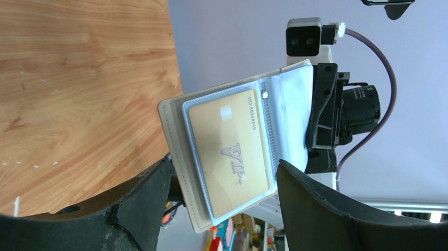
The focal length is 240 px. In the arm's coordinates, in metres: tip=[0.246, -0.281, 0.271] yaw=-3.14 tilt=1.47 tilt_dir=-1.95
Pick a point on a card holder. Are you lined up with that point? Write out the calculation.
Card holder: at (174, 149)
Going straight down, the gripper lands at: (184, 164)
Offset right in the picture ≈ -0.005 m
Offset up in the picture ≈ 0.009 m
Picture right, in the arm's axes = (cos(yaw), sin(yaw)) = (cos(-3.14), sin(-3.14)) = (-1.000, -0.002)
Picture up, in the arm's axes = (-sin(yaw), cos(yaw)) = (0.002, -1.000)
Move = offset right * picture right + offset up * picture up = -0.005 * (-1.000, -0.002) + 0.009 * (0.002, -1.000) = (0.005, -0.009) m
Target = tip + move = (0.246, -0.281) + (0.005, -0.009) = (0.251, -0.290) m
Length of the move = sqrt(0.005^2 + (-0.009)^2) = 0.010 m
Lined up (within 0.02 m)? 0.010 < 0.02, so yes
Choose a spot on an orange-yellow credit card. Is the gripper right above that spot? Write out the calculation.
Orange-yellow credit card: at (230, 152)
Going straight down, the gripper lands at: (184, 164)
Offset right in the picture ≈ 0.021 m
Offset up in the picture ≈ 0.011 m
Picture right, in the arm's axes = (cos(yaw), sin(yaw)) = (cos(-3.14), sin(-3.14)) = (-1.000, -0.002)
Picture up, in the arm's axes = (-sin(yaw), cos(yaw)) = (0.002, -1.000)
Move = offset right * picture right + offset up * picture up = 0.021 * (-1.000, -0.002) + 0.011 * (0.002, -1.000) = (-0.021, -0.011) m
Target = tip + move = (0.246, -0.281) + (-0.021, -0.011) = (0.225, -0.292) m
Length of the move = sqrt((-0.021)^2 + (-0.011)^2) = 0.024 m
Lined up (within 0.02 m)? 0.024 >= 0.02, so no
